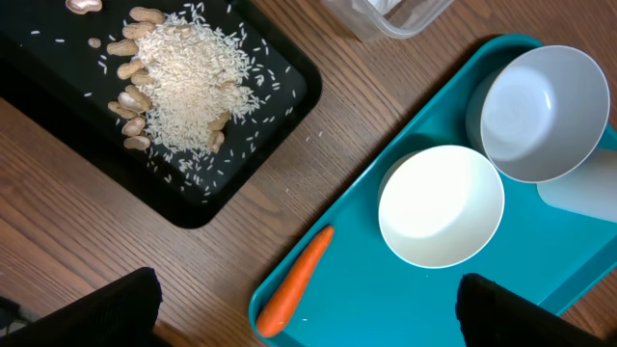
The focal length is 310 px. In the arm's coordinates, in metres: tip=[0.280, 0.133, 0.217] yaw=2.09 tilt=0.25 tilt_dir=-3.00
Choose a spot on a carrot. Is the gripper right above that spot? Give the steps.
Carrot: at (275, 316)
Going straight down, the gripper lands at: (286, 157)
Offset right in the image ≈ -0.013 m
Offset up in the image ≈ -0.161 m
Image right, in the arm's axes = (cos(yaw), sin(yaw)) = (cos(2.09), sin(2.09)) = (-0.496, 0.868)
Image up, in the arm's axes = (-sin(yaw), cos(yaw)) = (-0.868, -0.496)
Move = offset right * image right + offset up * image up = -0.013 * (-0.496, 0.868) + (-0.161) * (-0.868, -0.496) = (0.146, 0.069) m
Goal = tip + move = (0.280, 0.133) + (0.146, 0.069) = (0.426, 0.202) m
Distance to move = sqrt(0.146^2 + 0.069^2) = 0.161 m
Lined up (within 0.02 m)? 0.161 >= 0.02, so no
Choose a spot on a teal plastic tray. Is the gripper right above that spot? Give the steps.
Teal plastic tray: at (378, 302)
Going straight down, the gripper lands at: (286, 157)
Offset right in the image ≈ 0.105 m
Offset up in the image ≈ -0.169 m
Image right, in the arm's axes = (cos(yaw), sin(yaw)) = (cos(2.09), sin(2.09)) = (-0.496, 0.868)
Image up, in the arm's axes = (-sin(yaw), cos(yaw)) = (-0.868, -0.496)
Move = offset right * image right + offset up * image up = 0.105 * (-0.496, 0.868) + (-0.169) * (-0.868, -0.496) = (0.095, 0.175) m
Goal = tip + move = (0.280, 0.133) + (0.095, 0.175) = (0.375, 0.308) m
Distance to move = sqrt(0.095^2 + 0.175^2) = 0.199 m
Lined up (within 0.02 m)? 0.199 >= 0.02, so no
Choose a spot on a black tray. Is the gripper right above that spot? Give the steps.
Black tray: at (50, 70)
Going straight down, the gripper lands at: (286, 157)
Offset right in the image ≈ -0.209 m
Offset up in the image ≈ 0.079 m
Image right, in the arm's axes = (cos(yaw), sin(yaw)) = (cos(2.09), sin(2.09)) = (-0.496, 0.868)
Image up, in the arm's axes = (-sin(yaw), cos(yaw)) = (-0.868, -0.496)
Move = offset right * image right + offset up * image up = -0.209 * (-0.496, 0.868) + 0.079 * (-0.868, -0.496) = (0.035, -0.221) m
Goal = tip + move = (0.280, 0.133) + (0.035, -0.221) = (0.315, -0.088) m
Distance to move = sqrt(0.035^2 + (-0.221)^2) = 0.224 m
Lined up (within 0.02 m)? 0.224 >= 0.02, so no
